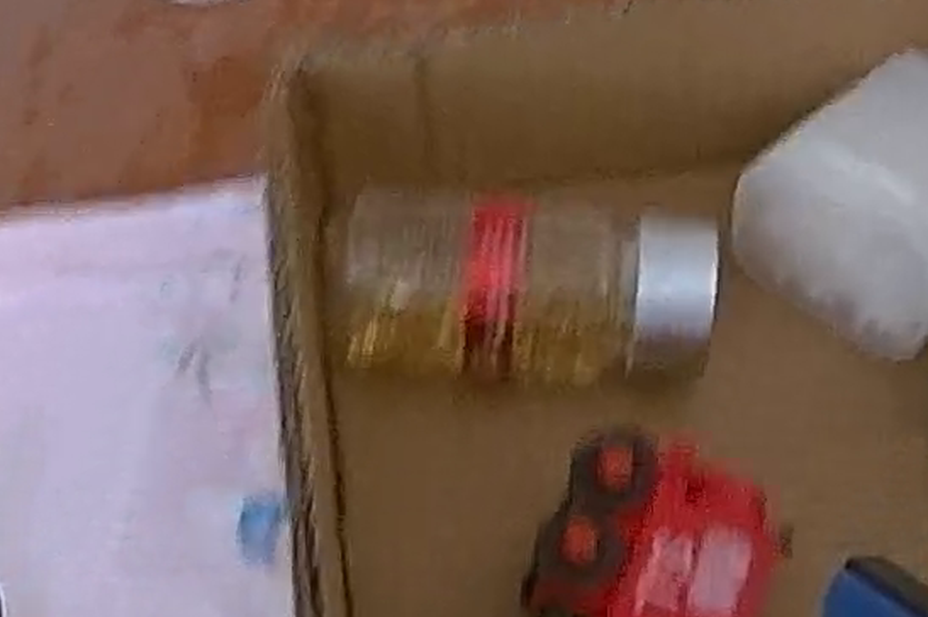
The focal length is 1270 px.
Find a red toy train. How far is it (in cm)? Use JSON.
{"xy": [659, 563], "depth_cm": 25.4}
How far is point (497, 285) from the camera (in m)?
0.303
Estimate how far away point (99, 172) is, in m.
0.430
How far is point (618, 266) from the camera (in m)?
0.305
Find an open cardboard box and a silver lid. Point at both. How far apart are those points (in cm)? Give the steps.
Open cardboard box: pixel (306, 487), depth ≈ 24.4 cm
Silver lid: pixel (674, 294), depth ≈ 30.1 cm
Gap across the image ≈ 9.1 cm
Depth gap = 30.1 - 24.4 = 5.7 cm
Distance = √(gap across the image² + depth gap²) = √(9.1² + 5.7²) = 10.7 cm
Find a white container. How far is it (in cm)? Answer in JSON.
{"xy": [896, 199], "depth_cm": 31.2}
